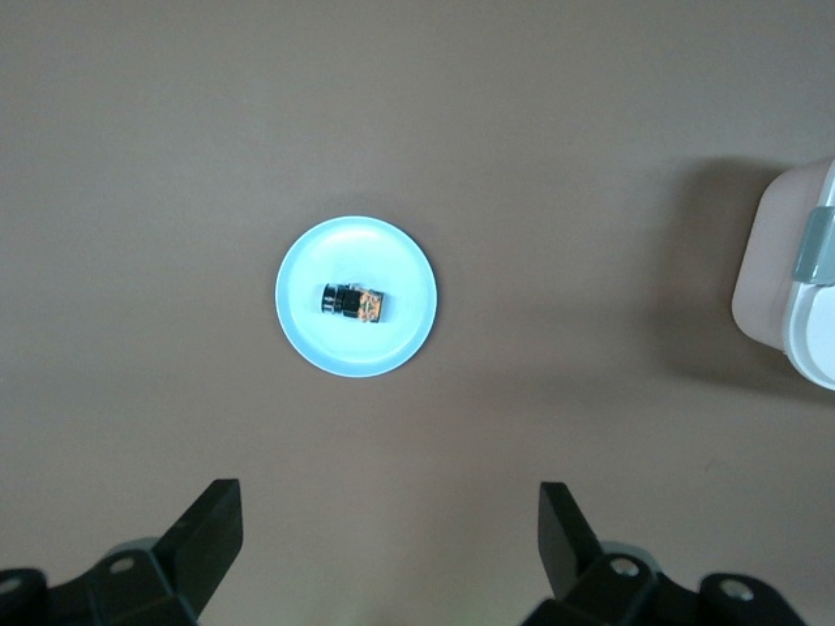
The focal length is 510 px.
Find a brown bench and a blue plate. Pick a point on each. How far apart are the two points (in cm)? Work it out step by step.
Brown bench: pixel (158, 157), depth ≈ 58.3 cm
Blue plate: pixel (398, 339), depth ≈ 59.9 cm
Difference in the image plane ≈ 35.0 cm
Depth difference = 59.9 - 58.3 = 1.6 cm
Straight-line distance = √(difference in the image plane² + depth difference²) = √(35.0² + 1.6²) = 35.0 cm
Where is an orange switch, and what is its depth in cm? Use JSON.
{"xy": [354, 304], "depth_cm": 56.8}
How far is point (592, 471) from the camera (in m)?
0.620
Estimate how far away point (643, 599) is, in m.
0.095
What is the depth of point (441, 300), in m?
0.596
